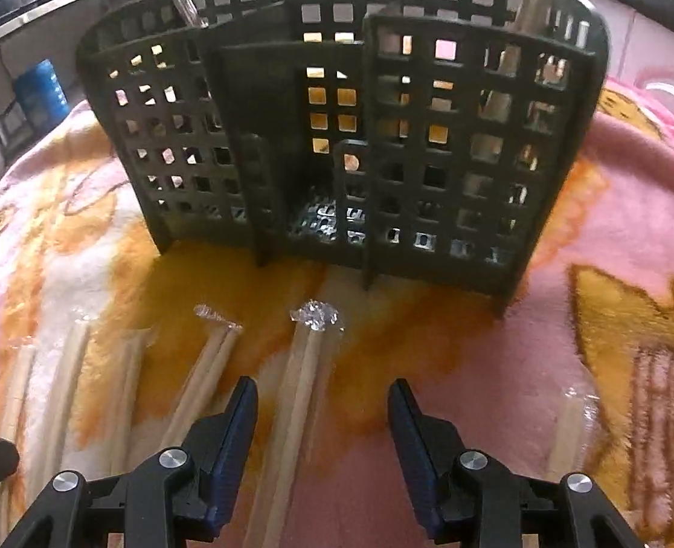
Camera-to-spot at pixel (288, 42) range (m)? Tell me briefly. Answer: It's roughly 0.090 m from the lens.
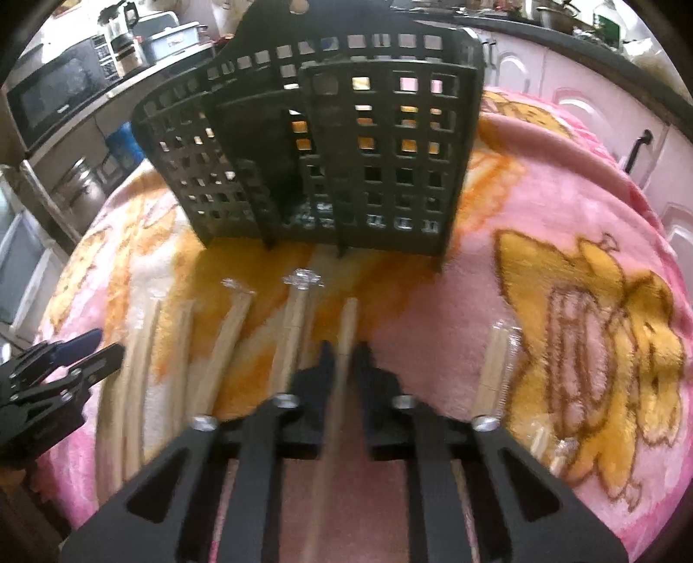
Camera-to-spot at pixel (202, 146) range (m)? Tell me briefly. Answer: It's roughly 0.111 m from the lens.
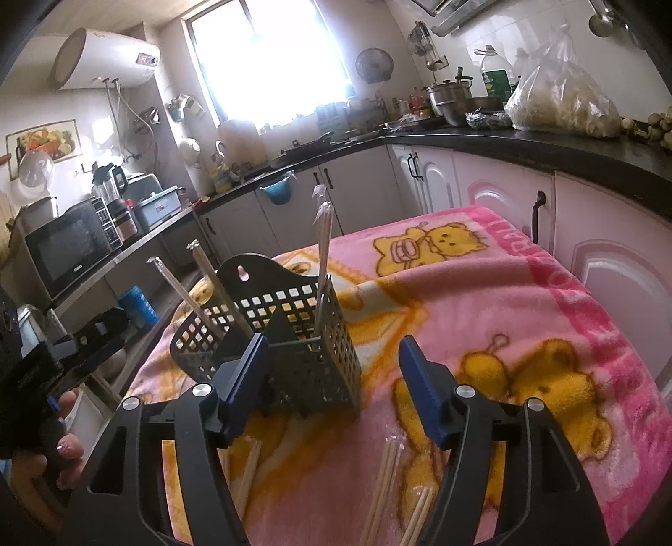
Camera-to-spot at pixel (380, 113) range (m)? Tell me briefly. Answer: It's roughly 1.600 m from the lens.
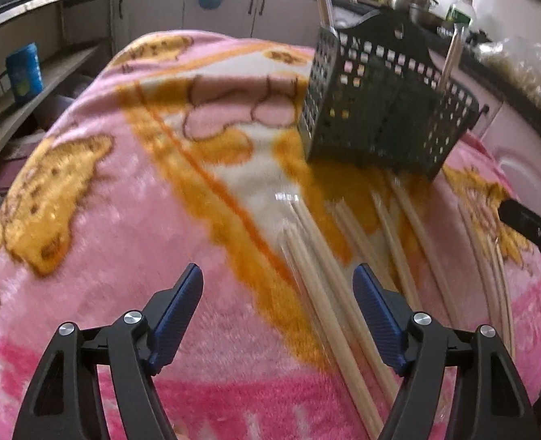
Camera-to-spot at pixel (205, 414) range (m)? Tell me briefly. Answer: It's roughly 0.100 m from the lens.
